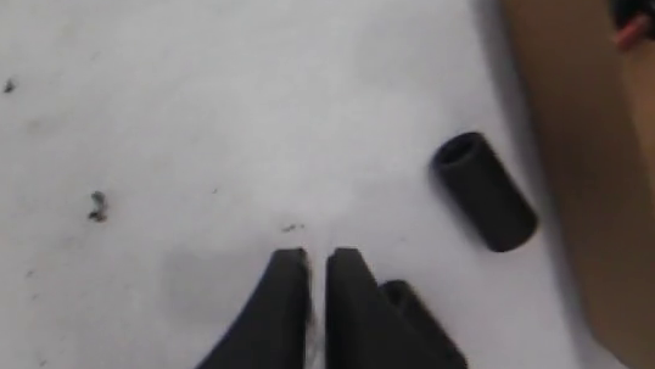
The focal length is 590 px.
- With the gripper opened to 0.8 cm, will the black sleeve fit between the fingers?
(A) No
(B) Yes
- A
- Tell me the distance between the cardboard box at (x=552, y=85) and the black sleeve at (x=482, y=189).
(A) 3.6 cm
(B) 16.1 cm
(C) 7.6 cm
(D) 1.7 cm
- A
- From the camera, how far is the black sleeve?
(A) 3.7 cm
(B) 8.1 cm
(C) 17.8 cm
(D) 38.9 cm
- C
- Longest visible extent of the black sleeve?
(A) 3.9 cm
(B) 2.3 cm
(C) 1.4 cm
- A
